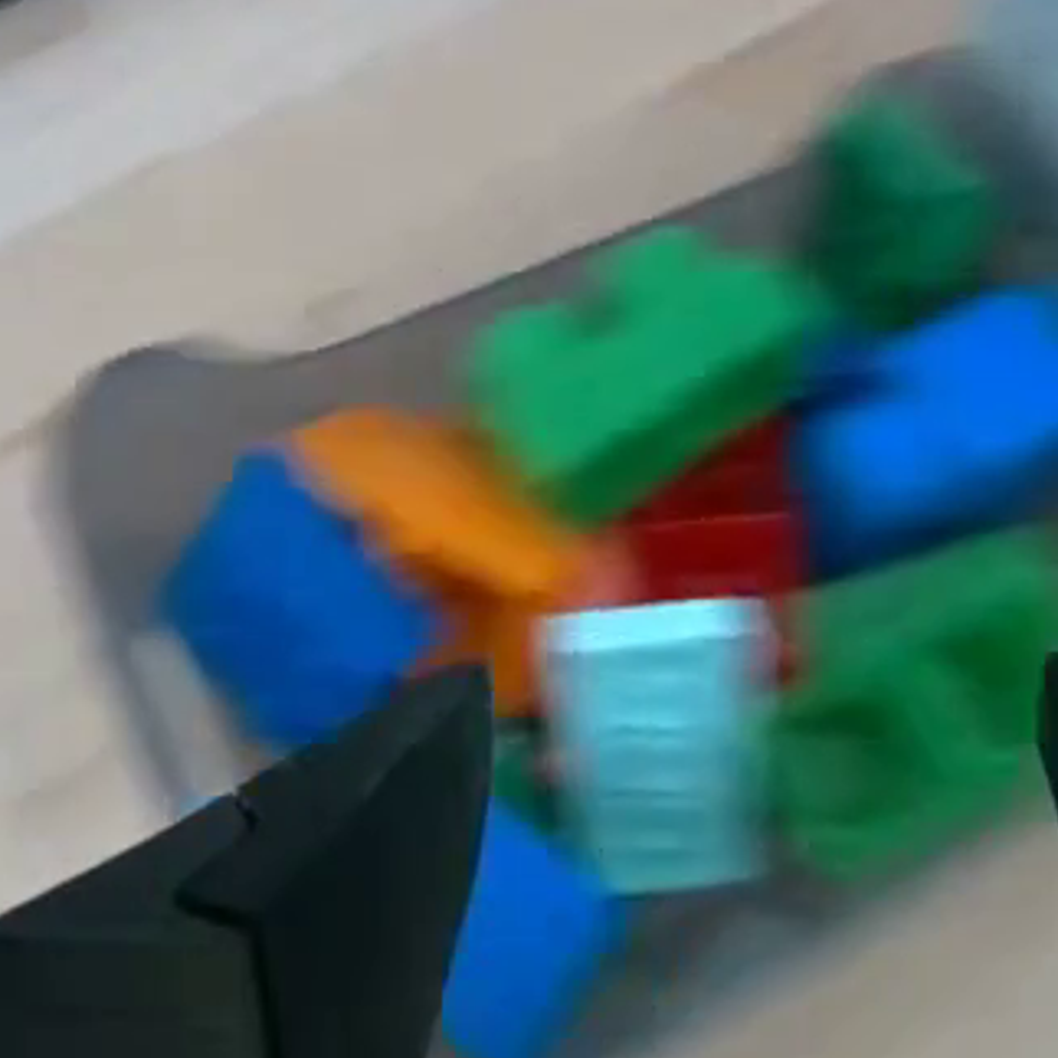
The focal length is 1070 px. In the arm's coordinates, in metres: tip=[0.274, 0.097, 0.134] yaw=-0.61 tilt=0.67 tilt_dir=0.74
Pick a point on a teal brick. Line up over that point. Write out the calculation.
Teal brick: at (660, 738)
Going straight down, the gripper lands at: (645, 755)
Gap right in the image ≈ 0.003 m
Gap up in the image ≈ 0.003 m
Image right, in the arm's axes = (cos(yaw), sin(yaw)) = (cos(-0.61), sin(-0.61)) = (0.820, -0.573)
Image up, in the arm's axes = (-sin(yaw), cos(yaw)) = (0.573, 0.820)
Move = gap right × image right + gap up × image up = 0.003 × (0.820, -0.573) + 0.003 × (0.573, 0.820) = (0.004, 0.001) m
Goal = tip + move = (0.274, 0.097) + (0.004, 0.001) = (0.278, 0.098) m
Distance to move = √(0.004² + 0.001²) = 0.004 m
Lined up to begin with (within 0.02 m)? 0.004 < 0.02, so yes
